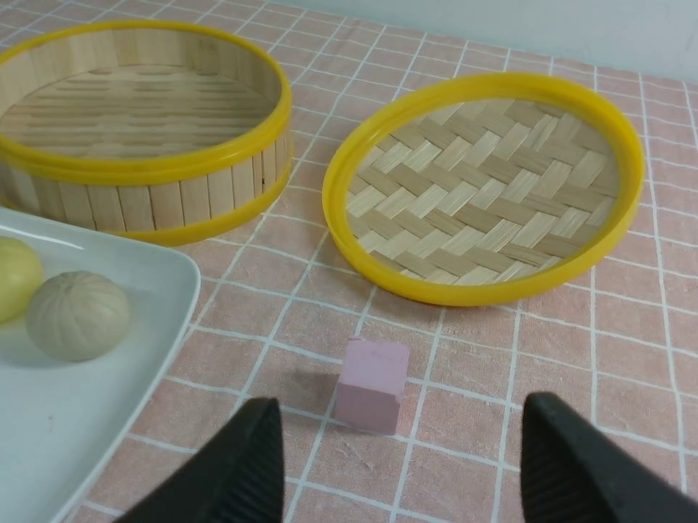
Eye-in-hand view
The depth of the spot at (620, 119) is 0.459 m.
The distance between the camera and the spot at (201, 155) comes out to 0.430 m.
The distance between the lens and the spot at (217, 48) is 0.573 m.
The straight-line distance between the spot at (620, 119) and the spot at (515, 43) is 0.322 m.
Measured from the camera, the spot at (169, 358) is 0.359 m away.
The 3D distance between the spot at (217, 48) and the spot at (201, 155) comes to 0.184 m.
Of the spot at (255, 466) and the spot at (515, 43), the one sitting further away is the spot at (515, 43).
